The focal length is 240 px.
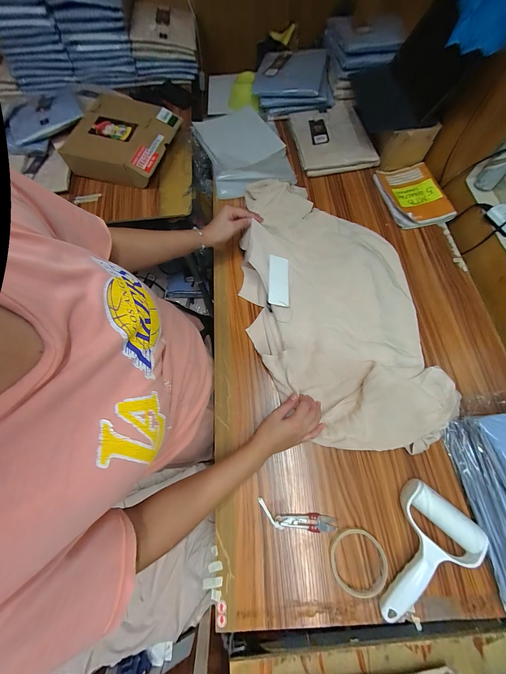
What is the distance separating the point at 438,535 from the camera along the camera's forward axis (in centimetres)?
39.8

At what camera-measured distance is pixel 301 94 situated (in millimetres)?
727

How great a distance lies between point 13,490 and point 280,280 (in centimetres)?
50.4

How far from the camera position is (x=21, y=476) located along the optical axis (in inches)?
6.30

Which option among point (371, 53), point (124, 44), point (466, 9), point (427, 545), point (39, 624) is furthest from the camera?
point (124, 44)

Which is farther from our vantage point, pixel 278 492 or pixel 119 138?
pixel 119 138

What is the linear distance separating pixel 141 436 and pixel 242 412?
275mm

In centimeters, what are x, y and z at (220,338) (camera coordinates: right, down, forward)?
(-7.3, 0.3, 55.1)

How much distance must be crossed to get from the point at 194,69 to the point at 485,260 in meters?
1.11

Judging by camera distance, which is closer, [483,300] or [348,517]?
[348,517]

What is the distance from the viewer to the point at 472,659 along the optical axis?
336 mm

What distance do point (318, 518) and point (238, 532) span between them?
0.14 meters

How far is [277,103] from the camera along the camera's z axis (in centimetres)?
78.3

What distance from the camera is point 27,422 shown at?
6.62 inches

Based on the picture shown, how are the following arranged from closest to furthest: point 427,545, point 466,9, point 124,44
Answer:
point 427,545
point 466,9
point 124,44

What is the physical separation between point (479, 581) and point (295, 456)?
331 mm

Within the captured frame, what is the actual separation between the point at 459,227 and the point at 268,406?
65.5 cm

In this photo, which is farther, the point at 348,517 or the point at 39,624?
the point at 348,517

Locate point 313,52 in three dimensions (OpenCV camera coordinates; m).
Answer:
(0.206, -0.964, 0.825)

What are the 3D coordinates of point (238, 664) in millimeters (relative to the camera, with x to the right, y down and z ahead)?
(-20, 460, 342)

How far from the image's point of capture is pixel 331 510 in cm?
42.0

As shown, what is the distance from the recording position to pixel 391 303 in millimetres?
533

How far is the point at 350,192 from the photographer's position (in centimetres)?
74.5
